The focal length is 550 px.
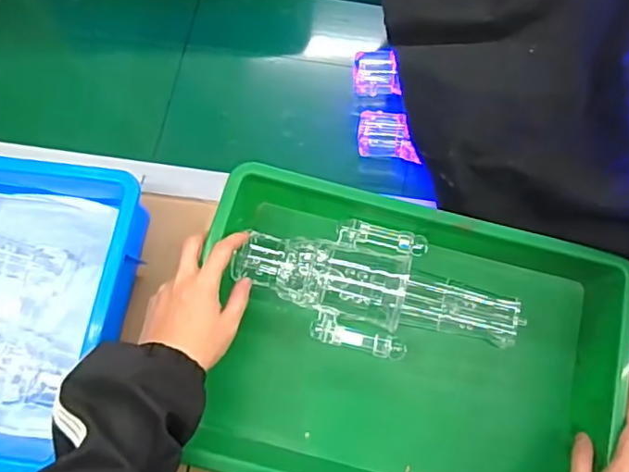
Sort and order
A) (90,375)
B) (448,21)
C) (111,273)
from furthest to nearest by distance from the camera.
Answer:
(448,21) → (111,273) → (90,375)

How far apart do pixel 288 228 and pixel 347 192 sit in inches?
4.24

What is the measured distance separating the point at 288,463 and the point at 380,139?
0.356 meters

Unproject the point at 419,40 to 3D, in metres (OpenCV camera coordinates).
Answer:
(0.126, -0.234, 0.622)

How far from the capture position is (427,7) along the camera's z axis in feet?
1.991

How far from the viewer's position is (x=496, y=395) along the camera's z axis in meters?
0.578

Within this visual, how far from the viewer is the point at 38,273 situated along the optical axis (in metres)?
0.622

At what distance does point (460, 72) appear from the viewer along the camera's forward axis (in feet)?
1.781

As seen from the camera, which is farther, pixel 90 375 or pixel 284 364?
pixel 284 364

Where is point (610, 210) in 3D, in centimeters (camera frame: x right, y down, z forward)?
(26.9, -2.4, 46.9)

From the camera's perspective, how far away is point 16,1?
78.1 centimetres

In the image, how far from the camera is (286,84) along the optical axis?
67.8 centimetres

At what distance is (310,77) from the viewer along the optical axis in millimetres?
675

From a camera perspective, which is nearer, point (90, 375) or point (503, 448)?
point (90, 375)

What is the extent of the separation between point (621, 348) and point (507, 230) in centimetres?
15.2

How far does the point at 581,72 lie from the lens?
557 mm

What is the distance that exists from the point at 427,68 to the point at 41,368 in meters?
0.485

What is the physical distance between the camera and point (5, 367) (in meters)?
0.558

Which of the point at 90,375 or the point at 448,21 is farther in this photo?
the point at 448,21

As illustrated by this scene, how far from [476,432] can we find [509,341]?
0.098 m

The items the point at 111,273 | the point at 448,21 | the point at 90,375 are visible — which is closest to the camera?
the point at 90,375

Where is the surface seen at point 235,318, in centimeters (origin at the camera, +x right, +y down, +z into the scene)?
(-6.7, 7.1, 51.7)

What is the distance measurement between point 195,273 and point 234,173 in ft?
0.352
